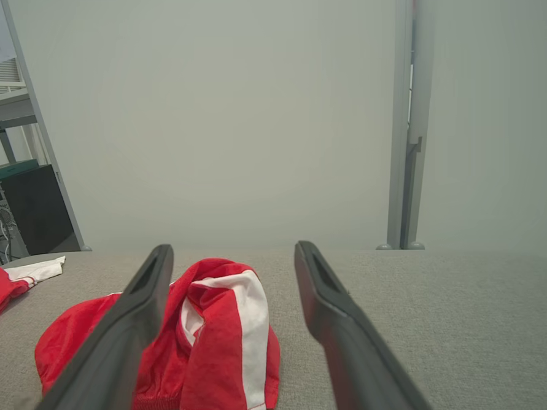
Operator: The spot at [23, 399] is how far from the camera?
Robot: About 247 millimetres from the camera.
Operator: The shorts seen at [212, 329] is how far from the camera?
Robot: About 217 millimetres from the camera.
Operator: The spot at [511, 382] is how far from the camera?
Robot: About 261 millimetres from the camera.
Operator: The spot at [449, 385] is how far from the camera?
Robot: About 260 millimetres from the camera.
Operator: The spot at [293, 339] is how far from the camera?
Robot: About 313 millimetres from the camera.
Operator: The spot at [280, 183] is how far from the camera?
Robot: About 799 millimetres from the camera.
